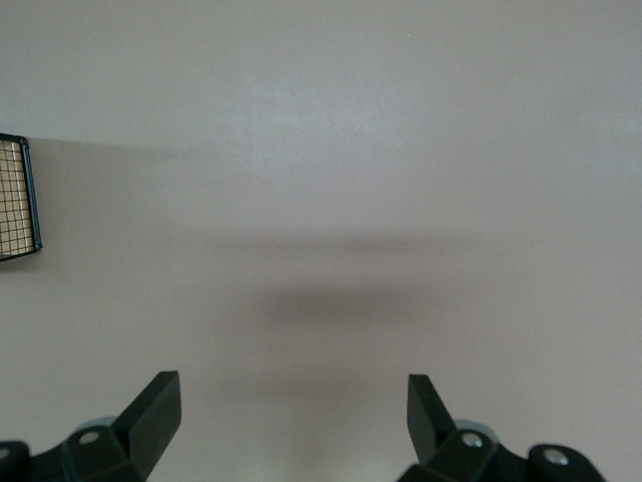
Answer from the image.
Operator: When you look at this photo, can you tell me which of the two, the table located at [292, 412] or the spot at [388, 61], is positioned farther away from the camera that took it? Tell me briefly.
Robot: The farther one is the table located at [292, 412].
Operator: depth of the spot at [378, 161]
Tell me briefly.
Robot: It's 532 mm away.
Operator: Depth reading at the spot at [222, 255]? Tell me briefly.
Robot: Roughly 553 mm.
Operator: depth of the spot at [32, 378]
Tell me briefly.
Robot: Close to 582 mm.
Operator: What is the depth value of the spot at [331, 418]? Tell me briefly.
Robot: Its depth is about 598 mm.
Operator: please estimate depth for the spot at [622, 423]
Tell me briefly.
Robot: Looks like 605 mm.
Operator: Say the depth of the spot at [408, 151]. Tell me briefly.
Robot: It's roughly 530 mm from the lens.
